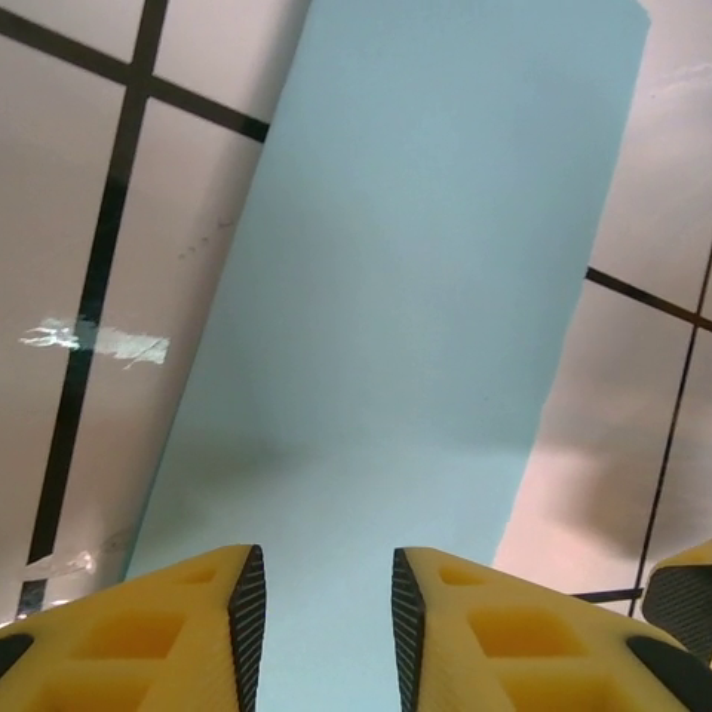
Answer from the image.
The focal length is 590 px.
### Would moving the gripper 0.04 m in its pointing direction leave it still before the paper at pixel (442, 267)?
yes

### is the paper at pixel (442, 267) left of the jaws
no

